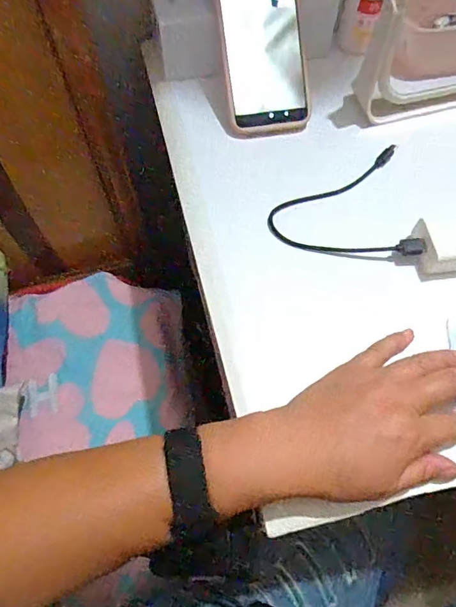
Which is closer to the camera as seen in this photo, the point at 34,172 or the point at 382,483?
the point at 382,483

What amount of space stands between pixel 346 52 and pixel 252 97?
0.410 ft

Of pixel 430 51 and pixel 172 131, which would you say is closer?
pixel 172 131

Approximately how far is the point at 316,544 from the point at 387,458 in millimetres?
300

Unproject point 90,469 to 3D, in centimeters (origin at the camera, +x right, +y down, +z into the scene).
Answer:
(-9.0, 10.8, 29.8)

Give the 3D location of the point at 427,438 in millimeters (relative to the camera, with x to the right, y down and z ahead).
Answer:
(129, 88, 295)

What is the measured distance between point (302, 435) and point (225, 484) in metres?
0.057

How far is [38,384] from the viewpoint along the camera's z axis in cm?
65.1

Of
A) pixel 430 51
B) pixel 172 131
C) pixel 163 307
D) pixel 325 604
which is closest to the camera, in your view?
pixel 172 131

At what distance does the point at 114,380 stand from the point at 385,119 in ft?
1.512

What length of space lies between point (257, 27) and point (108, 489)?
1.397ft

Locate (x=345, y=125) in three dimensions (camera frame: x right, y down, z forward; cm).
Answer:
(12.1, -18.4, 47.3)

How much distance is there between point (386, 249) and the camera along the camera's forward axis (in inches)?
15.90

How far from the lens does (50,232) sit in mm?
696

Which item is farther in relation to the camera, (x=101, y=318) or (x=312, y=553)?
(x=101, y=318)

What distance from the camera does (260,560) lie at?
0.484m

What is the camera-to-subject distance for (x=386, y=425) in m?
0.286

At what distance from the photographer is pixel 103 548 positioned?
11.29 inches

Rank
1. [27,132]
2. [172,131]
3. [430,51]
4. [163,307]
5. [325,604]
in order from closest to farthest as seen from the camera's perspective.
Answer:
[172,131] → [325,604] → [430,51] → [27,132] → [163,307]

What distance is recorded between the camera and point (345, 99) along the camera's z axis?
19.09 inches

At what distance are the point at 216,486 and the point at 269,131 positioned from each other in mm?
340

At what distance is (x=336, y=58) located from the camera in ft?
1.563

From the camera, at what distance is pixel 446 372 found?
31.5cm
